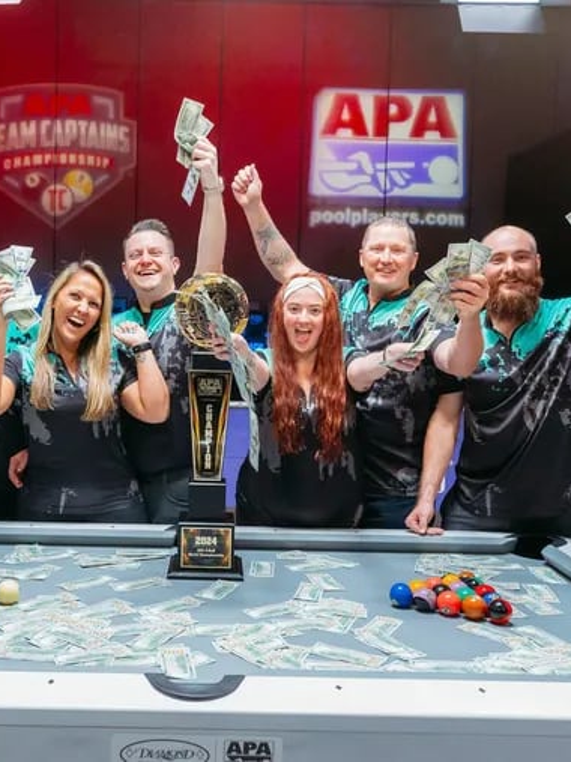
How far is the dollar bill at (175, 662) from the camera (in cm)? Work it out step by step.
Edge pixels: (158, 662), (195, 662)
Real size ~ 6.0 cm
Size in pixels = 195 - 158 = 37 px
Focal length ~ 830 px
Distance = focal length * real size / size in pixels = 830 * 6.0 / 37 = 134.6 cm
